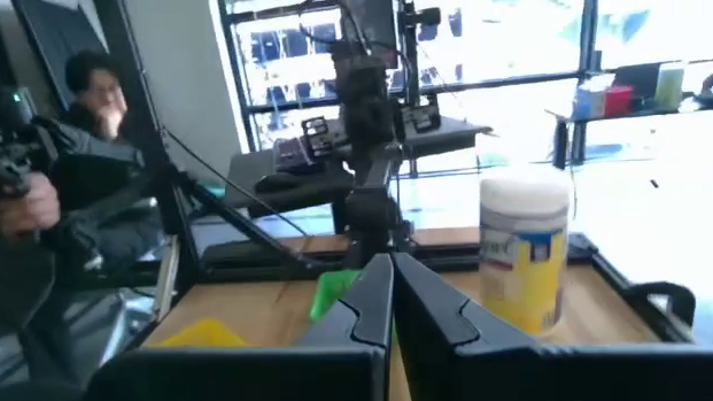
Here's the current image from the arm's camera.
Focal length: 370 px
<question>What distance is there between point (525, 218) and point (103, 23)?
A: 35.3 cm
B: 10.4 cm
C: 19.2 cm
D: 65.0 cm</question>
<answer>D</answer>
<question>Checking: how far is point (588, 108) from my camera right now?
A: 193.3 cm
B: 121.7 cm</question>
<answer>A</answer>
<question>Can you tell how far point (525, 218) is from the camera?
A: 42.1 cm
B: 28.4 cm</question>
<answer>A</answer>
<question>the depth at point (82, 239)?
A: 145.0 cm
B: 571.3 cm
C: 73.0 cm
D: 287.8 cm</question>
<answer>C</answer>
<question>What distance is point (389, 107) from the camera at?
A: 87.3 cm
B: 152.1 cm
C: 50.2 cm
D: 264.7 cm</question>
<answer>C</answer>
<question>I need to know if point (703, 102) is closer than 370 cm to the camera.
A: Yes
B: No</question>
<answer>A</answer>
